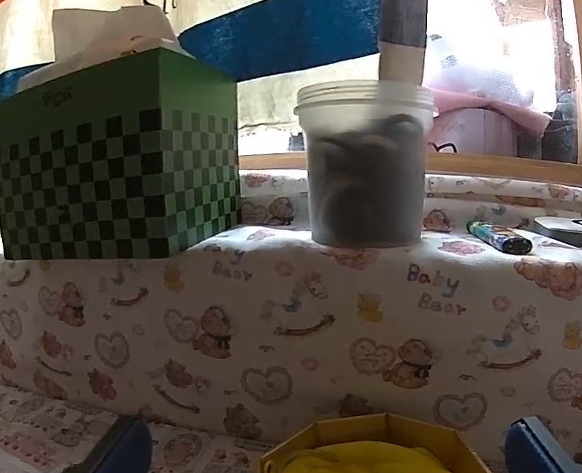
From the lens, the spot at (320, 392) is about 26.4 centimetres away.
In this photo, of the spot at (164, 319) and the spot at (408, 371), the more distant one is the spot at (164, 319).
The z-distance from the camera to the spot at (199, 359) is 28.3 centimetres.
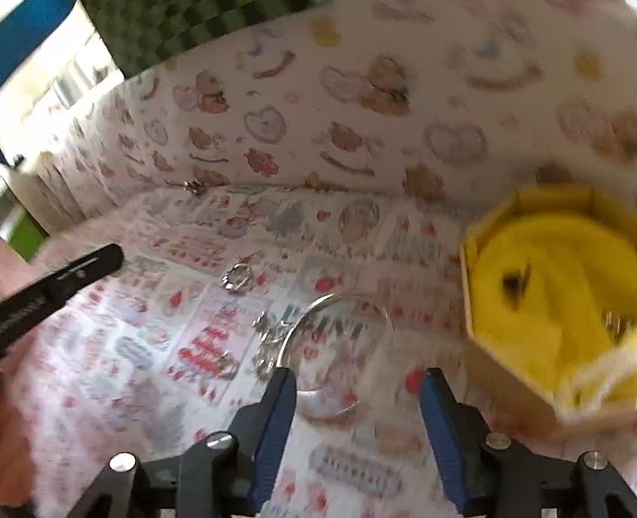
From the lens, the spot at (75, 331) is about 26.4 centimetres away.
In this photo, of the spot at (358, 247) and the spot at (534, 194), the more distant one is the spot at (358, 247).
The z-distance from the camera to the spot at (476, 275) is 14.0 centimetres.
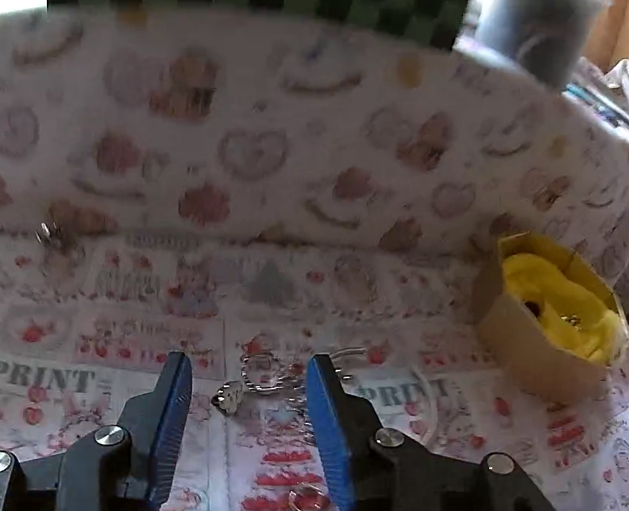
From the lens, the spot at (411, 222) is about 25.0 centimetres away.
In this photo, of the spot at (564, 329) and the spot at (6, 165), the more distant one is the spot at (564, 329).
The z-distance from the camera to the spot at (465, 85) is 18.7 centimetres.
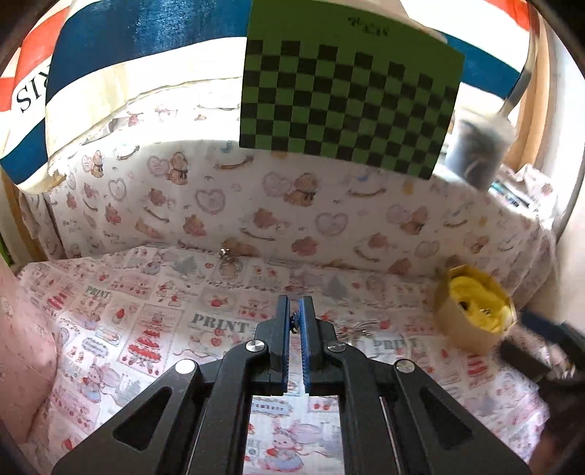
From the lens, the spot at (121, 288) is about 20.6 centimetres away.
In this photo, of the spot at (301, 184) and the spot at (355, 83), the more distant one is the spot at (301, 184).
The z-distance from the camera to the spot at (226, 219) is 23.9 centimetres.
